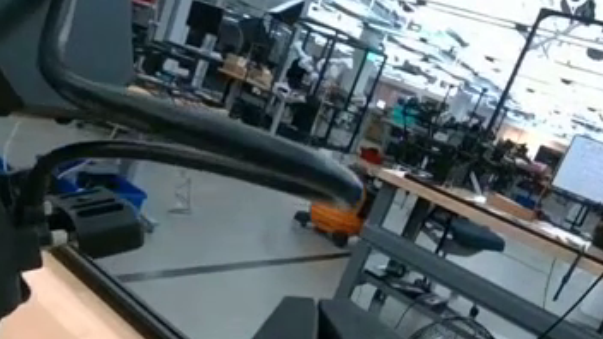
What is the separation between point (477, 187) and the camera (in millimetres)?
3102

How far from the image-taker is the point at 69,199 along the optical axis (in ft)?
0.86

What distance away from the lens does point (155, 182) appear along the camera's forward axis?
3.90 metres

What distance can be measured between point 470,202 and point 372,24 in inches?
123.54

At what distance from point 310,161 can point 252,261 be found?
308.6 cm

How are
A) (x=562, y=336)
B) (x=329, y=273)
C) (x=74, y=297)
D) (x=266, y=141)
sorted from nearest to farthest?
(x=266, y=141) → (x=74, y=297) → (x=562, y=336) → (x=329, y=273)

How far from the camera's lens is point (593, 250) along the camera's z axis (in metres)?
2.51

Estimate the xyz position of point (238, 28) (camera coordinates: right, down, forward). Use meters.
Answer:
(-0.595, -1.307, 5.244)

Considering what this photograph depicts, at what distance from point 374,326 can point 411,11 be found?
5.53 metres

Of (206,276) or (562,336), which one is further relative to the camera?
(206,276)

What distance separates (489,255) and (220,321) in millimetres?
1875

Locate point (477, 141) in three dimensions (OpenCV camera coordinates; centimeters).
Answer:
(88.3, -13.7, 289.8)

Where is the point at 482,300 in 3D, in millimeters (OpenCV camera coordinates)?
(804, 590, 2498)

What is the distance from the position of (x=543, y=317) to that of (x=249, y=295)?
4.334ft

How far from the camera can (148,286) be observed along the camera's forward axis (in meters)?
2.39

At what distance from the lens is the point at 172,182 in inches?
159.52

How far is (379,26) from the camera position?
5.41 meters

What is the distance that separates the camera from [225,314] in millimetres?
2419

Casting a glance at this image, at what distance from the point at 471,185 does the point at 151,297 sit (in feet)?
5.92

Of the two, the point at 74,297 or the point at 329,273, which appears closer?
the point at 74,297

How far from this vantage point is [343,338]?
0.08m

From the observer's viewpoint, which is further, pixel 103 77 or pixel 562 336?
pixel 562 336

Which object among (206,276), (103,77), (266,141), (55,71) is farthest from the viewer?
(206,276)
